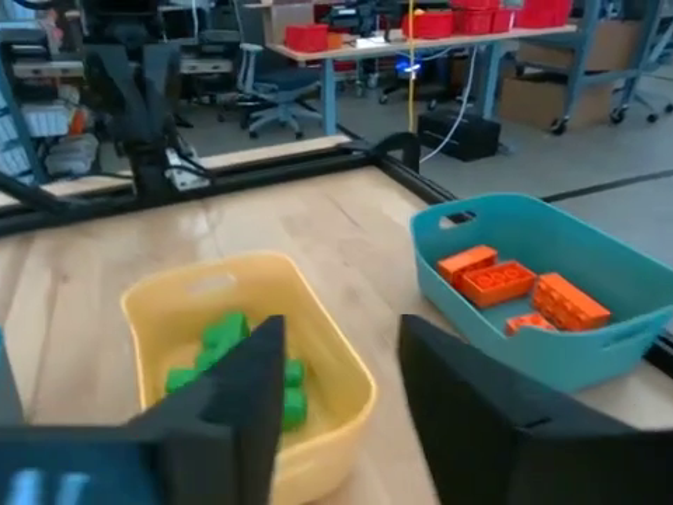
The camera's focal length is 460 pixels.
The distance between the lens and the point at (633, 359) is 35 cm.
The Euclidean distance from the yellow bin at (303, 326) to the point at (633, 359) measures 25 cm.
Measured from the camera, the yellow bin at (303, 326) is 38 cm away.
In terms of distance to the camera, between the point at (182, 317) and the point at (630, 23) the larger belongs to the point at (630, 23).
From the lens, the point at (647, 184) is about 266 cm away.
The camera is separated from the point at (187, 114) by 421 cm.
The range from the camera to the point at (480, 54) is 318 cm.
